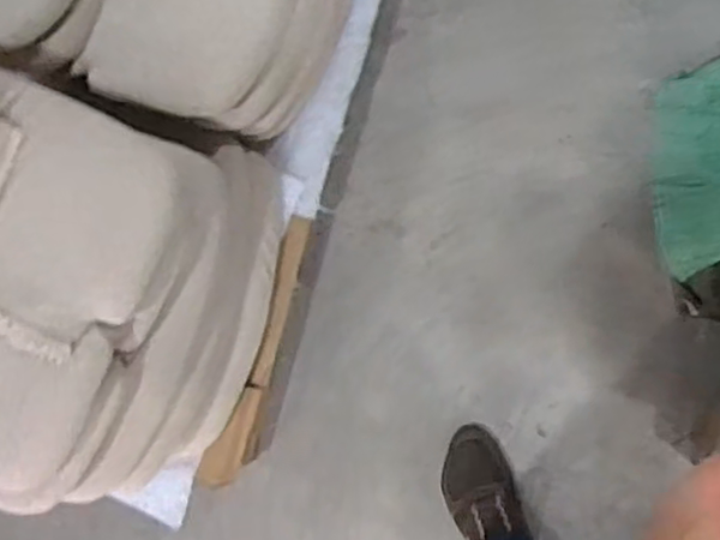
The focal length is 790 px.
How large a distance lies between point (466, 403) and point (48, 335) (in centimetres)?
63.4

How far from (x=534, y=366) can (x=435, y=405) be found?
0.172 meters

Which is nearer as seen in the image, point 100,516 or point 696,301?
point 696,301

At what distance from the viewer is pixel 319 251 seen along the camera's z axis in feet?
4.321

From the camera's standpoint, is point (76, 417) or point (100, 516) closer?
point (76, 417)

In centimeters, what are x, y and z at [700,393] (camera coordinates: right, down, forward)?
(55.8, 20.0, 122.6)

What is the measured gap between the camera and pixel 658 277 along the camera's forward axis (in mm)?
1216

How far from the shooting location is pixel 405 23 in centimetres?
130.2

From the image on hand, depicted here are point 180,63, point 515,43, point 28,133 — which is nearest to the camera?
point 28,133

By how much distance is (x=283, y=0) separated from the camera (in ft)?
3.345

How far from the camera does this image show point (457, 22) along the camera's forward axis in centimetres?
128.8

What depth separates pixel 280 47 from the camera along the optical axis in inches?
40.41

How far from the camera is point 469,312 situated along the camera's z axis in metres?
1.257

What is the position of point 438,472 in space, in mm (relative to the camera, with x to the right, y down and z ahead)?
(132, 321, 1249)

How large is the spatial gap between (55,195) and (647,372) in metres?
0.876

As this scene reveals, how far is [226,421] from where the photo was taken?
116.7cm

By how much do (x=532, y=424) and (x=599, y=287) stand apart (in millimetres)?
245

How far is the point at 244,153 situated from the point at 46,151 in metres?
0.293

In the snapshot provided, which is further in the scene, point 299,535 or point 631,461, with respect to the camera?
point 299,535

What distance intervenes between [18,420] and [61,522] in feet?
1.862

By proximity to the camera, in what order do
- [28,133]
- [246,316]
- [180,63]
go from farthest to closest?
[246,316], [180,63], [28,133]

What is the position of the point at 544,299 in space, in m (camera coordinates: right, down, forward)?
(0.304, 0.047, 1.250)

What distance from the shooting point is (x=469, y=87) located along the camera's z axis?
50.22 inches
